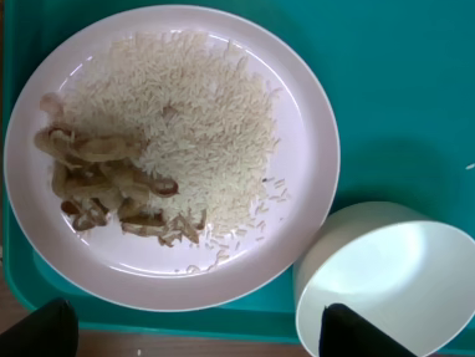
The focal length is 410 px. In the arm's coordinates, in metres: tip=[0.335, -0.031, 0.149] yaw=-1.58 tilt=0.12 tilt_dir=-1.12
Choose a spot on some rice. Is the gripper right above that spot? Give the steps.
Rice: pixel (167, 90)
Going straight down, the gripper lands at: (173, 141)
Gap right in the picture ≈ -0.003 m
Gap up in the picture ≈ 0.026 m
Picture right, in the arm's axes = (cos(yaw), sin(yaw)) = (cos(-1.58), sin(-1.58)) = (-0.009, -1.000)
Picture up, in the arm's axes = (-sin(yaw), cos(yaw)) = (1.000, -0.009)
Move = gap right * picture right + gap up * picture up = -0.003 * (-0.009, -1.000) + 0.026 * (1.000, -0.009) = (0.026, 0.003) m
New position = tip + move = (0.335, -0.031) + (0.026, 0.003) = (0.361, -0.028) m
Distance to move = sqrt(0.026^2 + 0.003^2) = 0.026 m
Lined up (within 0.02 m)? 0.026 >= 0.02, so no
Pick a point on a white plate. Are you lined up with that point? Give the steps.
White plate: pixel (151, 276)
Going straight down, the gripper lands at: (173, 141)
Gap right in the picture ≈ -0.015 m
Gap up in the picture ≈ -0.097 m
Picture right, in the arm's axes = (cos(yaw), sin(yaw)) = (cos(-1.58), sin(-1.58)) = (-0.009, -1.000)
Picture up, in the arm's axes = (-sin(yaw), cos(yaw)) = (1.000, -0.009)
Move = gap right * picture right + gap up * picture up = -0.015 * (-0.009, -1.000) + (-0.097) * (1.000, -0.009) = (-0.097, 0.016) m
New position = tip + move = (0.335, -0.031) + (-0.097, 0.016) = (0.238, -0.015) m
Distance to move = sqrt((-0.097)^2 + 0.016^2) = 0.098 m
Lined up (within 0.02 m)? 0.098 >= 0.02, so no
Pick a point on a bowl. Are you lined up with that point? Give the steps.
Bowl: pixel (393, 264)
Going straight down, the gripper lands at: (173, 141)
Gap right in the picture ≈ 0.156 m
Gap up in the picture ≈ -0.101 m
Picture right, in the arm's axes = (cos(yaw), sin(yaw)) = (cos(-1.58), sin(-1.58)) = (-0.009, -1.000)
Picture up, in the arm's axes = (-sin(yaw), cos(yaw)) = (1.000, -0.009)
Move = gap right * picture right + gap up * picture up = 0.156 * (-0.009, -1.000) + (-0.101) * (1.000, -0.009) = (-0.102, -0.155) m
New position = tip + move = (0.335, -0.031) + (-0.102, -0.155) = (0.233, -0.186) m
Distance to move = sqrt((-0.102)^2 + (-0.155)^2) = 0.186 m
Lined up (within 0.02 m)? 0.186 >= 0.02, so no
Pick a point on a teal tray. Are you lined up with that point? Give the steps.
Teal tray: pixel (443, 39)
Going straight down, the gripper lands at: (173, 141)
Gap right in the picture ≈ 0.155 m
Gap up in the picture ≈ 0.052 m
Picture right, in the arm's axes = (cos(yaw), sin(yaw)) = (cos(-1.58), sin(-1.58)) = (-0.009, -1.000)
Picture up, in the arm's axes = (-sin(yaw), cos(yaw)) = (1.000, -0.009)
Move = gap right * picture right + gap up * picture up = 0.155 * (-0.009, -1.000) + 0.052 * (1.000, -0.009) = (0.051, -0.155) m
New position = tip + move = (0.335, -0.031) + (0.051, -0.155) = (0.386, -0.186) m
Distance to move = sqrt(0.051^2 + (-0.155)^2) = 0.163 m
Lined up (within 0.02 m)? 0.163 >= 0.02, so no
